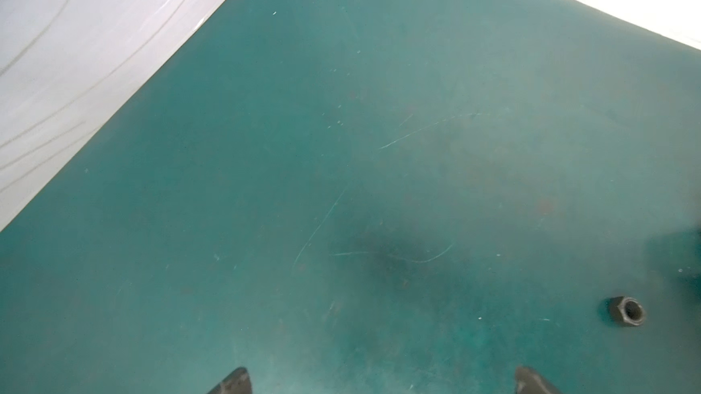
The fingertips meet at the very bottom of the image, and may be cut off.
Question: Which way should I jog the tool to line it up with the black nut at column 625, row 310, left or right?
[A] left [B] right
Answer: B

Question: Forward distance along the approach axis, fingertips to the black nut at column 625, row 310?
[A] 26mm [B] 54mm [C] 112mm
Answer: C

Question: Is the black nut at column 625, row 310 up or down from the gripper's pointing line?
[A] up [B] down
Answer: B

